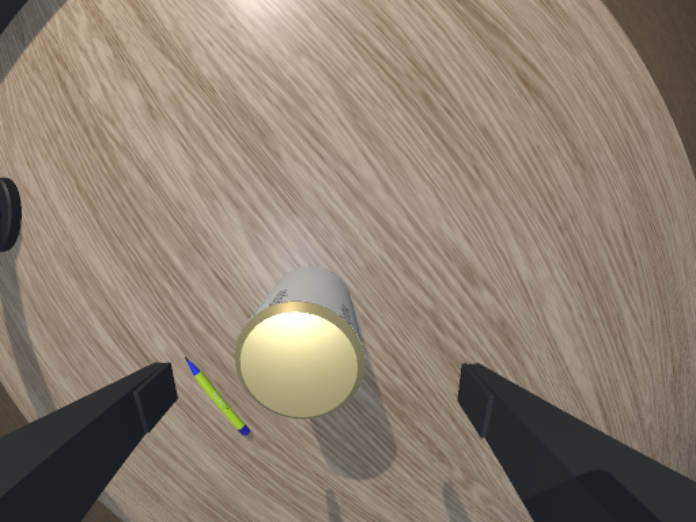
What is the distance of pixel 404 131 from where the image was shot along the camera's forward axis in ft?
0.852

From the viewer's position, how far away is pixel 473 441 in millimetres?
304

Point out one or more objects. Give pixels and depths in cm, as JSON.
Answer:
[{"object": "can", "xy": [302, 347], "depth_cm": 15.3}, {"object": "pen", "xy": [218, 398], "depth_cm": 27.4}]

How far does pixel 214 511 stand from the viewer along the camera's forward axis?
0.305 m

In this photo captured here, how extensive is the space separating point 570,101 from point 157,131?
403 millimetres

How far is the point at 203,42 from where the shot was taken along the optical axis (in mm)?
239

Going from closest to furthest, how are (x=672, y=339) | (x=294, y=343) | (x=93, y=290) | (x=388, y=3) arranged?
(x=294, y=343), (x=388, y=3), (x=93, y=290), (x=672, y=339)

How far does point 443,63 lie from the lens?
253 mm

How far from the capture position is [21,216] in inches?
9.68

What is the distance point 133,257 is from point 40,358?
216 millimetres

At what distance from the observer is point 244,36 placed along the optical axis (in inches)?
9.47

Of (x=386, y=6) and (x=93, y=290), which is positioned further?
(x=93, y=290)

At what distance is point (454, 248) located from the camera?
275 millimetres

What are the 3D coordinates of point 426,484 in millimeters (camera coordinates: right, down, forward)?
(88, 253, 310)

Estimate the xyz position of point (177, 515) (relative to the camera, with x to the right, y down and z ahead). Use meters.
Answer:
(-0.224, 0.335, 0.305)

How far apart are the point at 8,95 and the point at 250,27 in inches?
13.48

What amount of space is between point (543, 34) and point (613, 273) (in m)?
0.271

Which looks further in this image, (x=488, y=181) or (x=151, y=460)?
(x=151, y=460)
